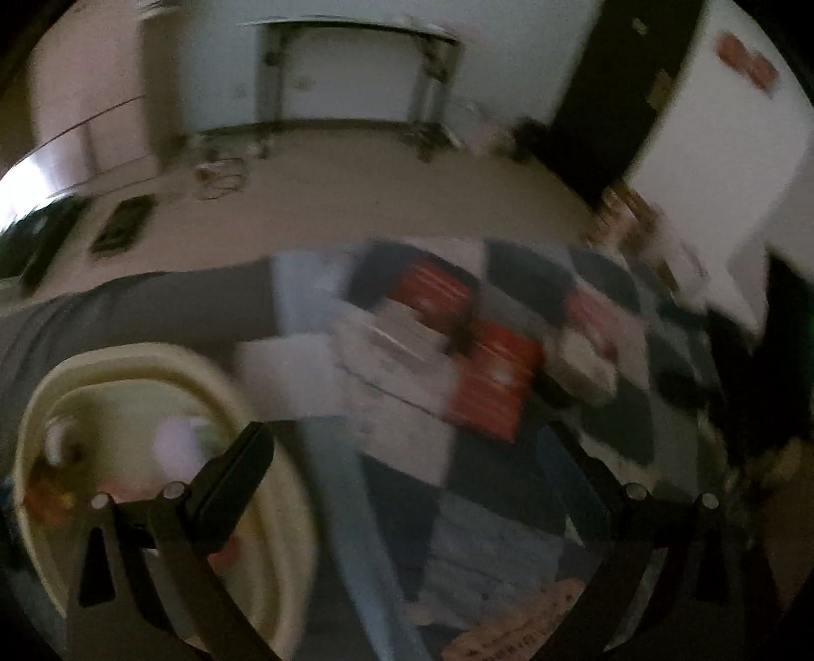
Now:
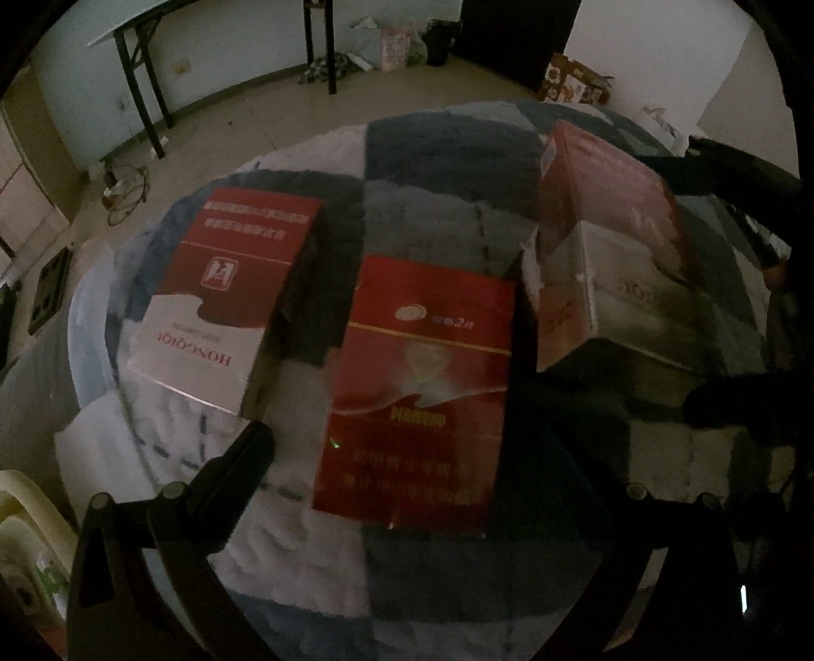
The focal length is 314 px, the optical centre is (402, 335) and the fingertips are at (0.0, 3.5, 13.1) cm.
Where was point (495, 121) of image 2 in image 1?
[554, 262]
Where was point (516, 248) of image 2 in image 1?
[541, 334]
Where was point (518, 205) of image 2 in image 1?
[549, 315]
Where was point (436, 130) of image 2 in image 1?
[523, 261]
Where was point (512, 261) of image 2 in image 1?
[538, 340]
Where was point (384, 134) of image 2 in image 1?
[497, 256]
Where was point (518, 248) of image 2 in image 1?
[542, 335]
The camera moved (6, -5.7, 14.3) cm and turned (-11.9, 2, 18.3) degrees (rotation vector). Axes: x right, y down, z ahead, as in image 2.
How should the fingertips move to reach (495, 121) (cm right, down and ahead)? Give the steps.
In image 1: (554, 262)
Lens distortion: too large to triangulate
Estimated depth ≈ 19.2 cm
Right of the camera ≈ 7.1 cm
Down from the camera ≈ -16.4 cm
From the fingertips = (right, down, depth) - fingertips = (7.1, -16.4, 19.2) - (0.0, 3.5, 13.1) = (7.1, -19.9, 6.1) cm
Between the fingers? no
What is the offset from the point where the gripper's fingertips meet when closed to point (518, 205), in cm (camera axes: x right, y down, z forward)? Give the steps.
In image 1: (549, 315)
Lens distortion: too large to triangulate
Estimated depth ≈ 15.7 cm
Right of the camera ≈ 6.5 cm
Down from the camera ≈ -7.3 cm
From the fingertips = (right, down, depth) - fingertips = (6.5, -7.3, 15.7) - (0.0, 3.5, 13.1) = (6.5, -10.8, 2.6) cm
Between the fingers? no
